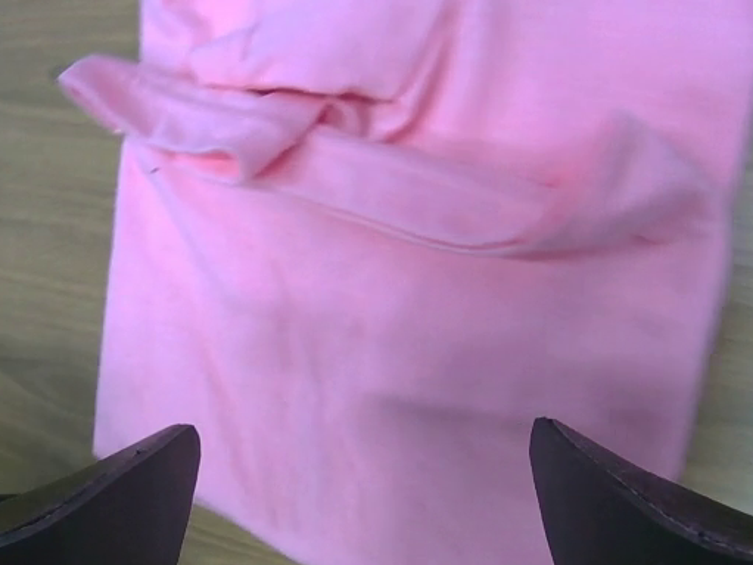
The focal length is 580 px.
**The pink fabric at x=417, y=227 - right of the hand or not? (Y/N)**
Y

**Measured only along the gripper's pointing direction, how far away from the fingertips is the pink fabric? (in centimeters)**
8.1 cm

